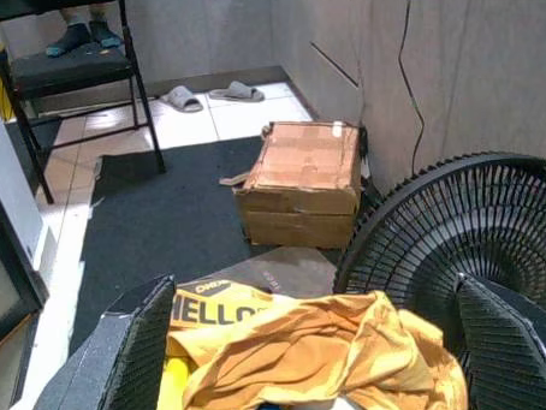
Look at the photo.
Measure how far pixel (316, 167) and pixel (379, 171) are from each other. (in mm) 195 millimeters
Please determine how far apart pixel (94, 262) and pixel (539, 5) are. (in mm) 1100 millimeters
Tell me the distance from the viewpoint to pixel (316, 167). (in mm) 1246 millimeters
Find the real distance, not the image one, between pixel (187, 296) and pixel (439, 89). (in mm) 787 millimeters
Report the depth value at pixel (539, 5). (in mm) 720 millimeters
